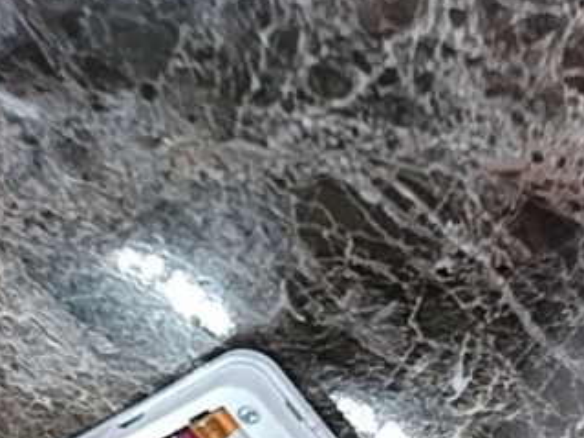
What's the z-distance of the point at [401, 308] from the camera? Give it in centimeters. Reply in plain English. Measured from the camera, the point at [401, 308] is 11.6 cm away.
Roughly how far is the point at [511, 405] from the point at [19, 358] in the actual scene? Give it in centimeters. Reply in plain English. distance from the point at [511, 405] to the point at [19, 358] is roughly 10.6 cm
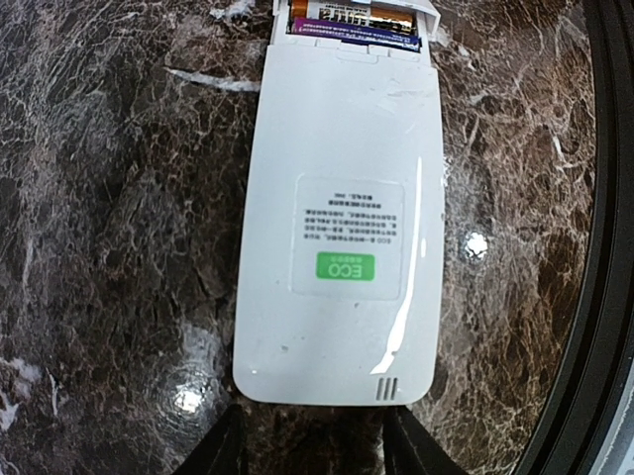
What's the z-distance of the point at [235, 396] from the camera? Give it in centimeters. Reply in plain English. Measured from the camera, the point at [235, 396] is 9.6 cm away.
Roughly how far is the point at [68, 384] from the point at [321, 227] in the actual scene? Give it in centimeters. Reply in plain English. distance from the point at [68, 384] to the point at [321, 227] is roughly 10.4 cm
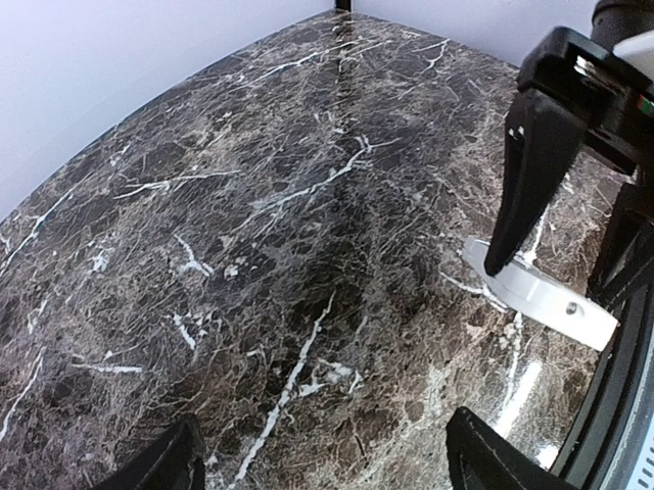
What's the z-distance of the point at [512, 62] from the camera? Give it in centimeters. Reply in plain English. Measured from the camera, the point at [512, 62] is 56.9 cm away.
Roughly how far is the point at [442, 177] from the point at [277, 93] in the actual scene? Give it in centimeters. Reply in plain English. distance from the point at [442, 177] to the point at [277, 93] is roughly 27.4 cm
